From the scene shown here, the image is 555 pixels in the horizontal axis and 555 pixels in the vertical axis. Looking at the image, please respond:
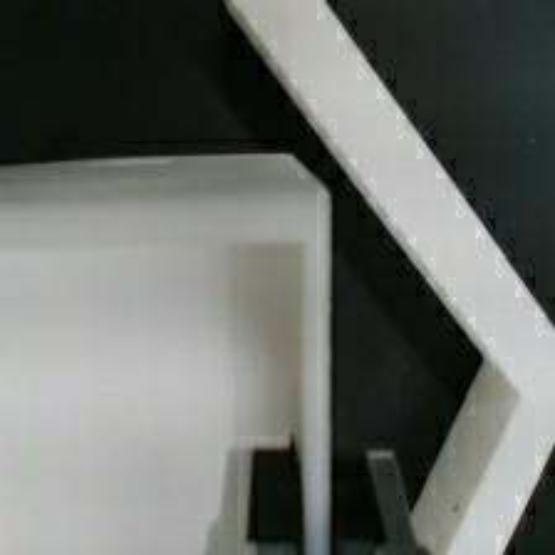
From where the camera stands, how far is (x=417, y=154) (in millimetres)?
152

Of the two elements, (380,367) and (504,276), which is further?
(380,367)

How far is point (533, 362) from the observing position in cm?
16.1

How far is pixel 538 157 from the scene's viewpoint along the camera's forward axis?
183mm

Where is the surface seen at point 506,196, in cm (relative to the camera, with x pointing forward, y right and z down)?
(18.4, 10.5, -2.0)

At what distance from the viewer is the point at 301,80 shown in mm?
149

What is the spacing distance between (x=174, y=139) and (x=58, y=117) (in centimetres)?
5.1

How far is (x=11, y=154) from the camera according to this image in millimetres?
175

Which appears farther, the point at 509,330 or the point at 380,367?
the point at 380,367

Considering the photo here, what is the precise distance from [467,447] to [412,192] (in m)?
0.077

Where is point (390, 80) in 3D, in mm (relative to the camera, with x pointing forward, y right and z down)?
(178, 49, -49)

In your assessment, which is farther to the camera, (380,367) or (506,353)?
(380,367)

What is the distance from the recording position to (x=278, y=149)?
179mm

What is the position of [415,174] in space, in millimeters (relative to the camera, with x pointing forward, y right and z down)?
(153, 52, -22)

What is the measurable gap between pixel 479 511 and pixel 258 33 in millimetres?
143

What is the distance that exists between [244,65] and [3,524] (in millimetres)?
137

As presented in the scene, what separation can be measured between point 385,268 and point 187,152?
3.82 inches

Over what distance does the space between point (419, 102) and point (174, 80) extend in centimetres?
11.1

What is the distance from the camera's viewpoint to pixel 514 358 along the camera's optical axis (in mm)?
161

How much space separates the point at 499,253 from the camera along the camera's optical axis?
0.514 ft

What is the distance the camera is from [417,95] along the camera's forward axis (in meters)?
0.179
